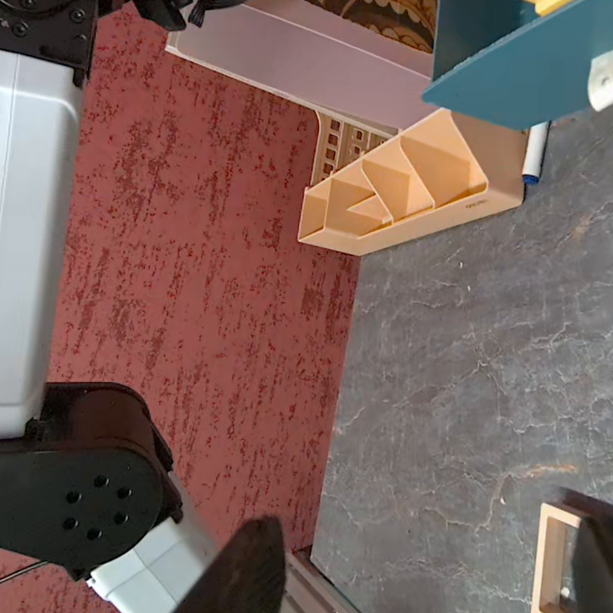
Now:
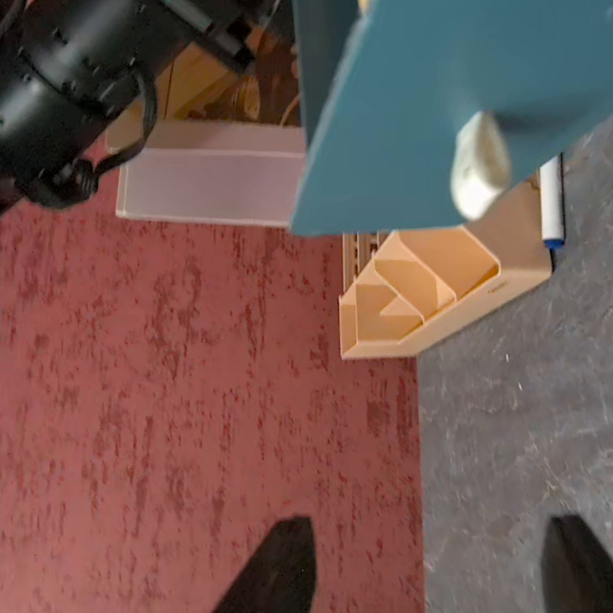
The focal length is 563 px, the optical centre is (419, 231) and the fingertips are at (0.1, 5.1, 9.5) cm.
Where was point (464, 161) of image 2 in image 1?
[599, 75]
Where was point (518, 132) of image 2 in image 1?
out of view
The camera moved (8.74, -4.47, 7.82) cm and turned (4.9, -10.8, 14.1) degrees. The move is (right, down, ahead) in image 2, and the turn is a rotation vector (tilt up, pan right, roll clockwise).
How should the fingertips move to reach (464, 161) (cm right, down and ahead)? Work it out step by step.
Match in image 1: (599, 75)
Lens distortion: small
Corrected for the turn = (599, 75) rotated by (-4.9, 10.8, -14.1) degrees = (676, 62)
Disparity in x = 676 - 464 = 212 px
Pixels from centre = 676 - 419 = 257 px
Depth = (focal length * move right - pixels from centre * move ahead) / disparity = (563 * 8.74 - 257 * 7.82) / 212 = (4920.62 - 2009.74) / 212 = 2910.88 / 212 = 13.7 cm
Right of the camera = (x - centre x) * depth / focal length = (464 - 419) * 13.7 / 563 = 1.1 cm
Down from the camera = (y - centre y) * depth / focal length = (161 - 231) * 13.7 / 563 = -1.7 cm
Offset = (right, down, depth) - fingertips = (1.1, -1.7, 13.7) - (0.1, 5.1, 9.5) = (1.0, -6.8, 4.2) cm
Between the fingers? no
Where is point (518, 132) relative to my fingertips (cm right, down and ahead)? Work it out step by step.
Match in image 1: out of view, so can't triangulate
Estimated depth ≈ 14.0 cm
Right of the camera ≈ 2.5 cm
Down from the camera ≈ -2.3 cm
Offset = (right, down, depth) - fingertips = (2.5, -2.3, 14.0) - (0.1, 5.1, 9.5) = (2.4, -7.4, 4.5) cm
Between the fingers? no
